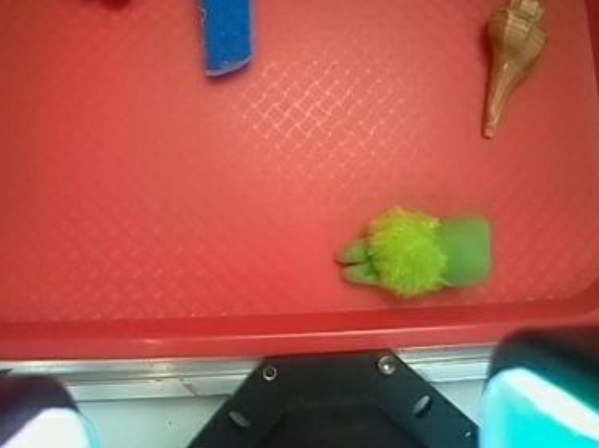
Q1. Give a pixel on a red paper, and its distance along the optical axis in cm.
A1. I don't see a red paper.

Q2. Tell me the distance between the camera and the fuzzy green toy.
A2. About 25.5cm from the camera.

Q3. Locate the tan spiral seashell and estimate the distance from the camera (cm).
A3. (512, 51), 27.1cm

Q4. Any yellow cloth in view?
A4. no

